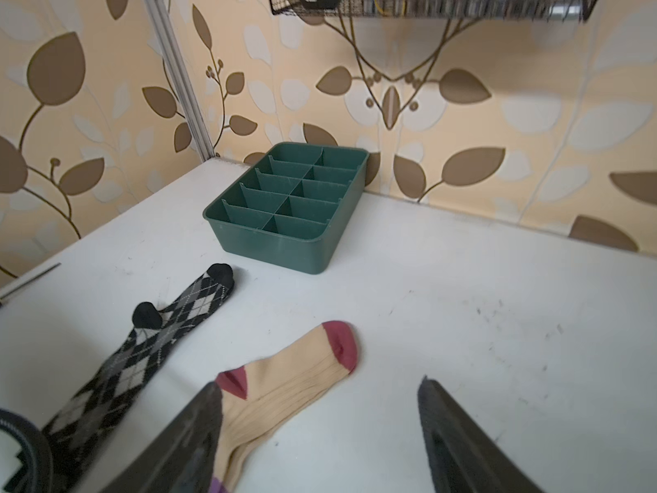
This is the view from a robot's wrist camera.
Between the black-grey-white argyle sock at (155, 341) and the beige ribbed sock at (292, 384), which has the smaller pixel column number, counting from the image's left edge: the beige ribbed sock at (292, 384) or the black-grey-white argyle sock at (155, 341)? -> the black-grey-white argyle sock
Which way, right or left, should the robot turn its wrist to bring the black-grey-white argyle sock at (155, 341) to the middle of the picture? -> left
